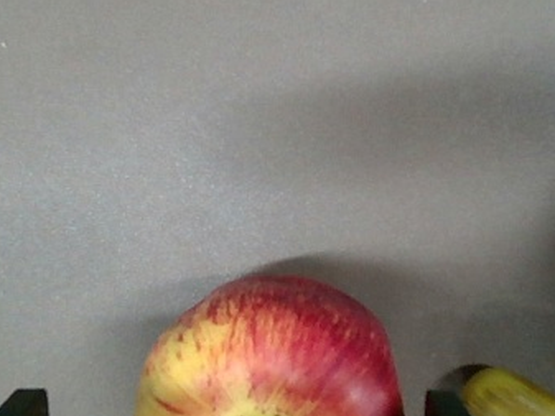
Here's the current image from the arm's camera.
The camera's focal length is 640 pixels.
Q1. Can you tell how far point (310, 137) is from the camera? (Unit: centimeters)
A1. 19.9cm

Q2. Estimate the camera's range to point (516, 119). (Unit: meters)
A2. 0.190m

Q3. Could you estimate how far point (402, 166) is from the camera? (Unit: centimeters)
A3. 19.6cm

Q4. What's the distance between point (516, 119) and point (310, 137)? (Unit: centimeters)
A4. 6.2cm

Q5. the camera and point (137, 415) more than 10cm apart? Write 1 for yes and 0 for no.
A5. 1

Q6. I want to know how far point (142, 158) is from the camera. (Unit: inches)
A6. 8.1in

